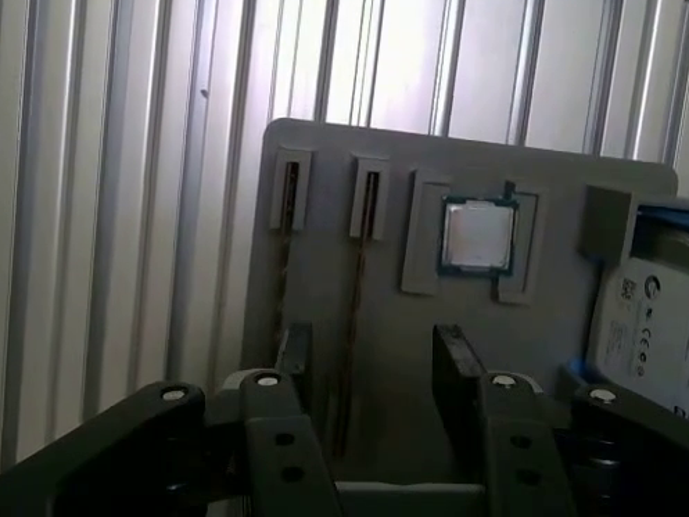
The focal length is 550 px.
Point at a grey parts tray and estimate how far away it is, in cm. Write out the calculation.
Position in the image: (524, 315)
Opposite edges: (248, 291), (587, 332)
Size in pixels = sqrt((587 - 248)^2 + (332 - 291)^2) = 341 px
Real size ≈ 17.0 cm
Distance = focal length * real size / size in pixels = 550 * 17.0 / 341 = 27.4 cm
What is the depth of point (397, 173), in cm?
26.0
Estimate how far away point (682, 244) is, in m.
0.213
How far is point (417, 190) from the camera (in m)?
0.253
